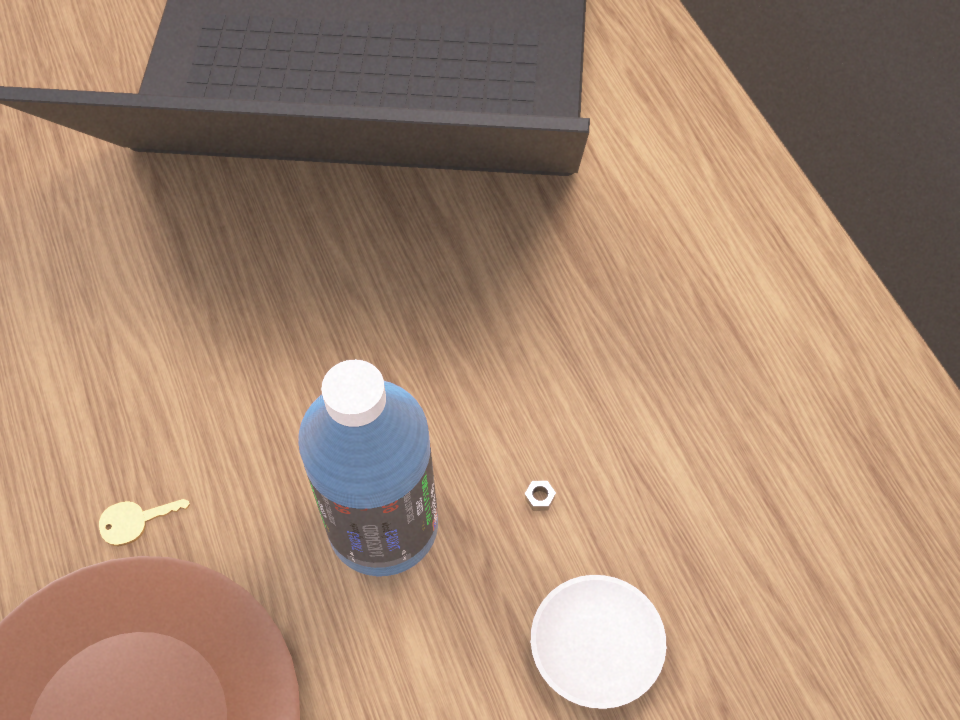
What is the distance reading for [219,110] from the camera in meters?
0.633

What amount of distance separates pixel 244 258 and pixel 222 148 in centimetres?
8.1

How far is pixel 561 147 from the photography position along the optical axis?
2.268ft

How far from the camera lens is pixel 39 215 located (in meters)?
0.822

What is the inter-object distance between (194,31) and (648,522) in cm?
52.1

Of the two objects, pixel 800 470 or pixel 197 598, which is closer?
pixel 197 598

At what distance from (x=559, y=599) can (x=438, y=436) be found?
0.436 feet

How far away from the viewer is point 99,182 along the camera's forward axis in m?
0.837

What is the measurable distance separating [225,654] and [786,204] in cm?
48.8

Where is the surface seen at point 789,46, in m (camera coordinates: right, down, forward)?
(0.278, -0.281, 1.030)

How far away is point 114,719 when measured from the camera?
25.16 inches

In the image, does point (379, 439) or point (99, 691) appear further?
point (99, 691)

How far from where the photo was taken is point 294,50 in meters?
0.884

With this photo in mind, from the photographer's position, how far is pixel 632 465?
2.357 feet

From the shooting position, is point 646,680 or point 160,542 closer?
point 646,680

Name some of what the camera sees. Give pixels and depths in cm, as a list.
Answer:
- key [132, 520]: 70.0 cm
- bowl [598, 641]: 65.8 cm

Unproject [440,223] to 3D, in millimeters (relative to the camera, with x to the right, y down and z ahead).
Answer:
(-28, -97, 815)

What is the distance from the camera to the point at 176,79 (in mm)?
871
